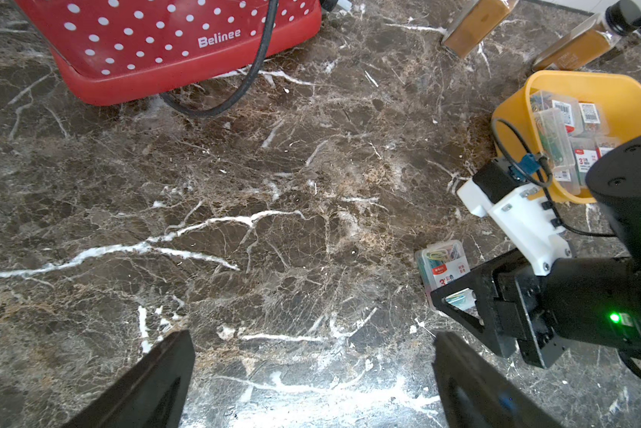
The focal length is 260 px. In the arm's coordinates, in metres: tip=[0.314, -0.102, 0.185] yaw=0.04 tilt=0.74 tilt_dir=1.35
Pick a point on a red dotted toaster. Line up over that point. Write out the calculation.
Red dotted toaster: pixel (143, 31)
Going straight down, the gripper lands at: (272, 294)
Error right in the image ≈ -0.117 m
Error up in the image ≈ 0.198 m
Image right, in the arm's axes = (cos(yaw), sin(yaw)) = (cos(0.04), sin(0.04)) = (0.999, 0.040)
Image up, in the arm's axes = (-sin(yaw), cos(yaw)) = (-0.040, 0.999)
Move = error right × image right + error up × image up = -0.117 × (0.999, 0.040) + 0.198 × (-0.040, 0.999) = (-0.125, 0.193) m
New position = tip + move = (0.314, -0.102) + (-0.125, 0.193) = (0.189, 0.091) m
Distance to move = √((-0.125)² + 0.193²) = 0.230 m
Lined up already (within 0.02 m)? 0.230 ≥ 0.02, so no
